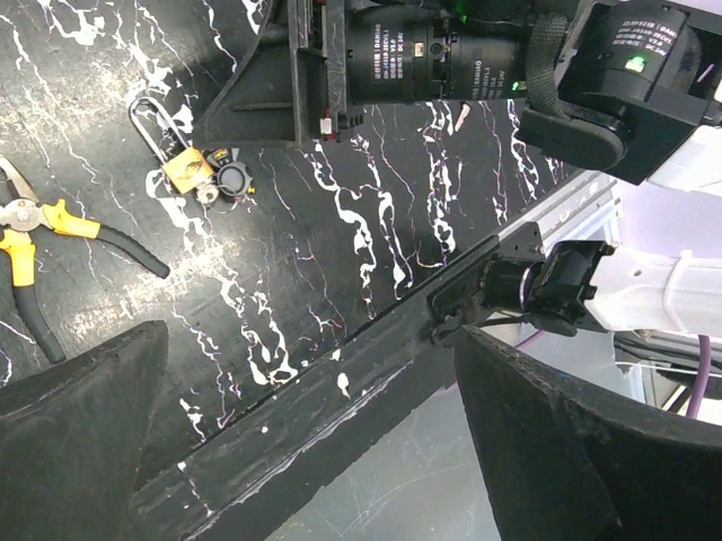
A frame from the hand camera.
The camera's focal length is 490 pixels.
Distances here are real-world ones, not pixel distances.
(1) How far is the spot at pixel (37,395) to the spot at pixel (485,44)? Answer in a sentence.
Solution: From the spot at pixel (37,395) to the spot at pixel (485,44) it is 26cm.
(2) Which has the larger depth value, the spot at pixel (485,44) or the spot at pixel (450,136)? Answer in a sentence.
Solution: Between the spot at pixel (485,44) and the spot at pixel (450,136), the one lying at greater depth is the spot at pixel (450,136).
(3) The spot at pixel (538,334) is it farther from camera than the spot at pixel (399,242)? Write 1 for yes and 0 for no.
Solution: 1
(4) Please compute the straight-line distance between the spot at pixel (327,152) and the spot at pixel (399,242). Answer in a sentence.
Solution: The distance of the spot at pixel (327,152) from the spot at pixel (399,242) is about 12cm.
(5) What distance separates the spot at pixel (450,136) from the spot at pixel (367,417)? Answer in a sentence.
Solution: As the crow flies, the spot at pixel (450,136) to the spot at pixel (367,417) is 31cm.
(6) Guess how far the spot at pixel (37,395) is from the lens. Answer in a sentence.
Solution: The spot at pixel (37,395) appears at a camera distance of 8cm.
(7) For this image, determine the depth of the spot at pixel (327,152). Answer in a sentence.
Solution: From the lens, the spot at pixel (327,152) is about 44cm away.
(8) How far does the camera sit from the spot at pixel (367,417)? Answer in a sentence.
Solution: Relative to the camera, the spot at pixel (367,417) sits at a depth of 50cm.
